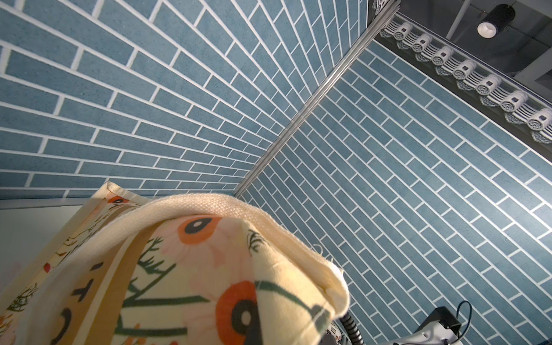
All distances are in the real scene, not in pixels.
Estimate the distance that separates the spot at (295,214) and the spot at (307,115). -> 0.384 metres.
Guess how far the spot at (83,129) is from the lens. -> 0.368 metres.
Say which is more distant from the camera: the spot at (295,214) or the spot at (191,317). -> The spot at (295,214).
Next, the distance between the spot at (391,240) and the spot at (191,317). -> 0.789 metres.
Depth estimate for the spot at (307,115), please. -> 0.859 metres.
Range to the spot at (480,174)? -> 0.641 metres.
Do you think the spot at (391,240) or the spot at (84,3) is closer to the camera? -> The spot at (84,3).
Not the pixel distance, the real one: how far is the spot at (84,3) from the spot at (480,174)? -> 0.965 metres.
